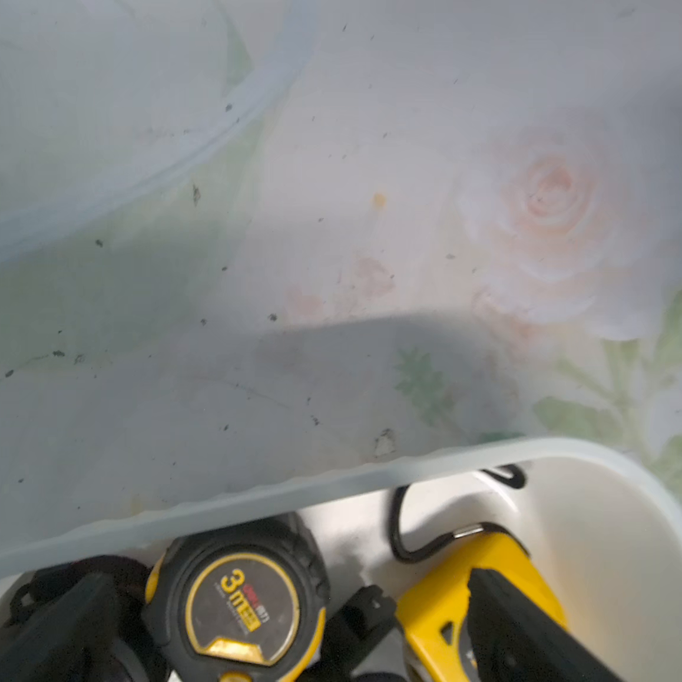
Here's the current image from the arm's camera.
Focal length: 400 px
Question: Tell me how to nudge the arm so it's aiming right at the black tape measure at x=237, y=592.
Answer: left by 0.7 in, down by 1.5 in

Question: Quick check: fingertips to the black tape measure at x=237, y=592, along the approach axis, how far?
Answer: 0.9 in

